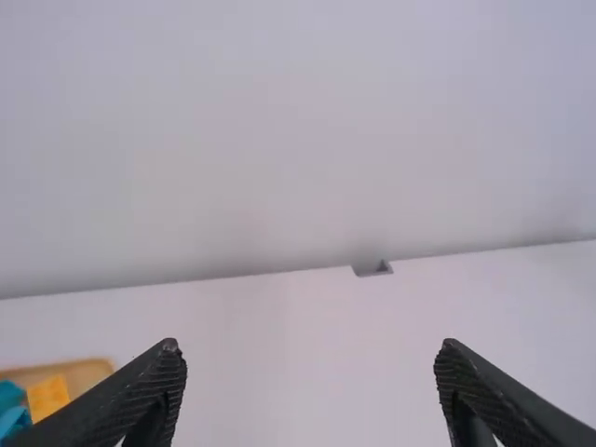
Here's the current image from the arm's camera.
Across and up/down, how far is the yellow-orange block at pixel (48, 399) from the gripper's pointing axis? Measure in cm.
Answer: left: 25.3 cm, down: 23.5 cm
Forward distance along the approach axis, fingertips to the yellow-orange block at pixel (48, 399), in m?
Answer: 0.173 m
